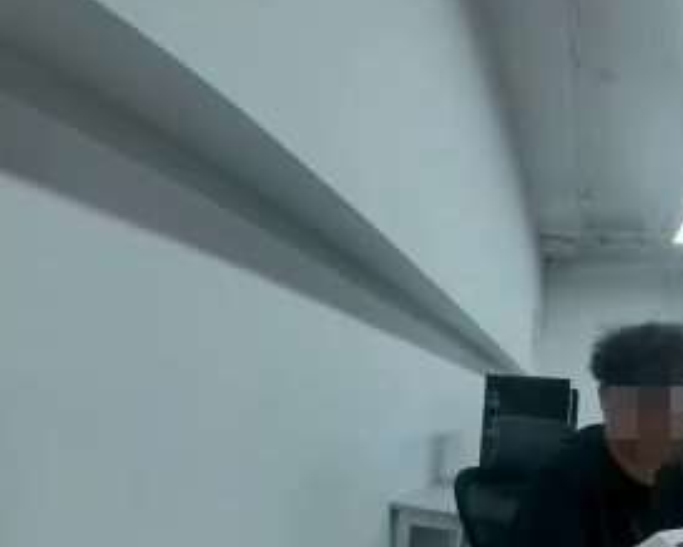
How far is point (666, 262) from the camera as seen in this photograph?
350.0 cm

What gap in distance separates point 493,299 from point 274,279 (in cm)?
142.8

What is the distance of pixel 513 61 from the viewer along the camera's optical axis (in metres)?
2.245

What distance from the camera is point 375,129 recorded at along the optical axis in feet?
2.979

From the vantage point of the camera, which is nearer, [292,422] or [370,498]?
[292,422]

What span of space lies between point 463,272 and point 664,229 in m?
3.472

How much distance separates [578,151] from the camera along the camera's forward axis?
2787 mm

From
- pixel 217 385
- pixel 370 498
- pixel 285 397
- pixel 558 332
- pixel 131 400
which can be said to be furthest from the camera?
pixel 558 332

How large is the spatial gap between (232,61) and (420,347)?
115.8cm

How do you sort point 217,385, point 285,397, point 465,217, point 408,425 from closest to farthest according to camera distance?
point 217,385 < point 285,397 < point 408,425 < point 465,217

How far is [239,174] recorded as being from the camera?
2.436 ft

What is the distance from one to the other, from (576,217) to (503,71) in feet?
6.421

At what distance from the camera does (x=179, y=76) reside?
51.0cm

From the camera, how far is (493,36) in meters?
2.125

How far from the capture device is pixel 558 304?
4.026 metres

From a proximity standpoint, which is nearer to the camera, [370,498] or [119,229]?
[119,229]

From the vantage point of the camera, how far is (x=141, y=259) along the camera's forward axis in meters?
0.595

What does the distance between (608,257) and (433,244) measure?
12.858 ft

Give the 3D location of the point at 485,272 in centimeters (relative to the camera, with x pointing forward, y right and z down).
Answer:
(177.3, 68.5, -2.7)

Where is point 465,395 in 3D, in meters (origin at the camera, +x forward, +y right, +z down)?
(1.890, 0.653, 0.644)

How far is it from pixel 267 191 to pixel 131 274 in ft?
1.017

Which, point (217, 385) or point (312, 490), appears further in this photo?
point (312, 490)

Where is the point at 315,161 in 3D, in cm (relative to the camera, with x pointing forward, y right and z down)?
(70.8, -5.0, -19.7)
